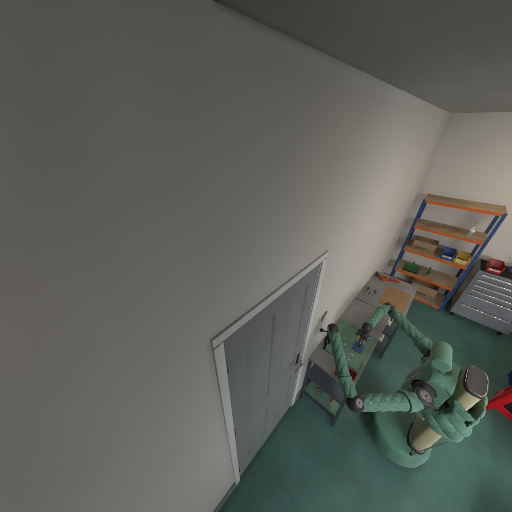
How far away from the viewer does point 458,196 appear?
10.444 ft

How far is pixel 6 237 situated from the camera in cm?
29.7

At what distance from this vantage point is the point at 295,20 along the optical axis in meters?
0.438

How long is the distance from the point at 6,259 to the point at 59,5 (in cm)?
34.5

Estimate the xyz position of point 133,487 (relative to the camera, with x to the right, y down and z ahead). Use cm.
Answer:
(-44.5, 84.1, 74.5)

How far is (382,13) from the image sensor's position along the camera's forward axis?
1.338ft

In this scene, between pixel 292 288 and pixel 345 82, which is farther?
pixel 292 288

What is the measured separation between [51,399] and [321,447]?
253.5 centimetres

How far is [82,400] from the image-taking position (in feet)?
1.561

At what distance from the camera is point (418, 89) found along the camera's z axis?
1184mm

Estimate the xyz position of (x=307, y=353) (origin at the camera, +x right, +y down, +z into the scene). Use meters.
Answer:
(0.498, 0.943, 1.985)

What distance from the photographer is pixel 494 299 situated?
9.851 feet

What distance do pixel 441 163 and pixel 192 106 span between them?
13.878 ft

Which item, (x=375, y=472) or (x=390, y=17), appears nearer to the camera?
(x=390, y=17)

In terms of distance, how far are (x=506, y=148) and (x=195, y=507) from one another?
4.961 meters

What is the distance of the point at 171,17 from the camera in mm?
338

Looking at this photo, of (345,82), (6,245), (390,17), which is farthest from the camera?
(345,82)

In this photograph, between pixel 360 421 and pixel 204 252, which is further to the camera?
pixel 360 421

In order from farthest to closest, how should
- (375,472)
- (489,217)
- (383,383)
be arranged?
(489,217) → (383,383) → (375,472)

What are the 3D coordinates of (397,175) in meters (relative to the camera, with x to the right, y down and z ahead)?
(1.342, -0.764, 1.946)

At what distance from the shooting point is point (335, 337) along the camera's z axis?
1.624 m

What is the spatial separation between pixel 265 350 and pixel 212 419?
414 mm

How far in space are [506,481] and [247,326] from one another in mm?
3040
